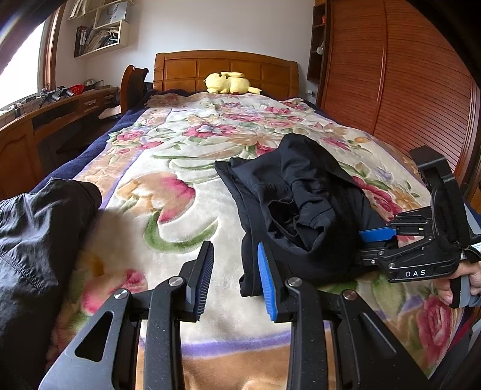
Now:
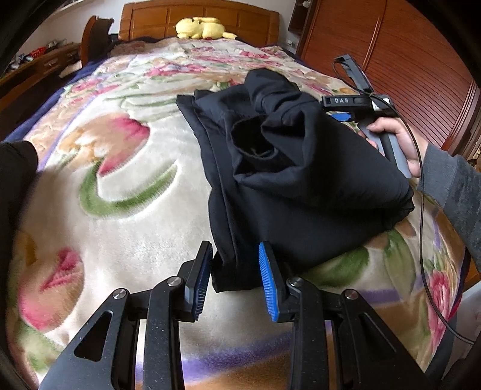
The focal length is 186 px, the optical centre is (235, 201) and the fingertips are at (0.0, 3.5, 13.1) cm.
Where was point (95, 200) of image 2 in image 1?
[158, 239]
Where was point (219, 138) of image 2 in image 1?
[252, 202]
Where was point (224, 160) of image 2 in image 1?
[255, 218]
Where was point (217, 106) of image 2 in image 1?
[250, 178]
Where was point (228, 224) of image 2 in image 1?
[252, 254]
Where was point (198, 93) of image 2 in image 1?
[234, 161]
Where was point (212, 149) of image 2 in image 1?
[246, 209]
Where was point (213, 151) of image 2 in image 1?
[247, 211]
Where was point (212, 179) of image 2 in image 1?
[245, 228]
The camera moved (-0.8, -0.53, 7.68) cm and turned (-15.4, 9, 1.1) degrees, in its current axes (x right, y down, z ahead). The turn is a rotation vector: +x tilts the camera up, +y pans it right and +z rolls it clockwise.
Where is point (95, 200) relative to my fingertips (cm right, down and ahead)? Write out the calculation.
In image 1: (158, 239)
Lens distortion: too large to triangulate
Depth by eye ≈ 13.1 cm
Right of the camera ≈ -12.5 cm
Down from the camera ≈ -0.1 cm
Offset = (right, down, depth) − fingertips = (-12.5, -0.1, 13.1) − (0.0, 3.5, 13.1) = (-12.5, -3.6, 0.0) cm
Would closing now pinch that exact spot? no
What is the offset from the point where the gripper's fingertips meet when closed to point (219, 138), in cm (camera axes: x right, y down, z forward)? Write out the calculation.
In image 1: (252, 202)
Lens distortion: too large to triangulate
Depth by eye ≈ 17.6 cm
Right of the camera ≈ -1.6 cm
Down from the camera ≈ -6.2 cm
Offset = (right, down, depth) − fingertips = (-1.6, -6.2, 17.6) − (0.0, 3.5, 13.1) = (-1.6, -9.7, 4.5) cm
Would closing now pinch that exact spot? no
